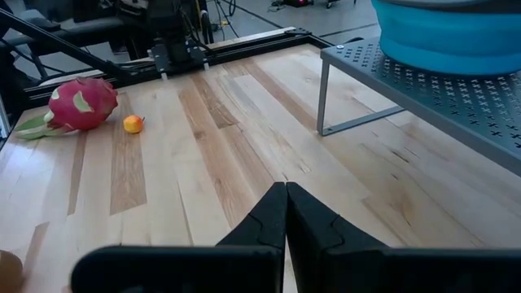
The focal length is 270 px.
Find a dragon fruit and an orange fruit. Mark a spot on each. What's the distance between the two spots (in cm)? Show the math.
Dragon fruit: pixel (81, 101), depth ≈ 45.0 cm
Orange fruit: pixel (133, 124), depth ≈ 46.4 cm
Gap in the image plane ≈ 9.1 cm
Depth gap = 46.4 - 45.0 = 1.4 cm
Distance = √(gap in the image plane² + depth gap²) = √(9.1² + 1.4²) = 9.2 cm
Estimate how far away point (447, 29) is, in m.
0.218
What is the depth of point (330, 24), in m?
4.063
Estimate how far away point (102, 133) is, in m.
0.485
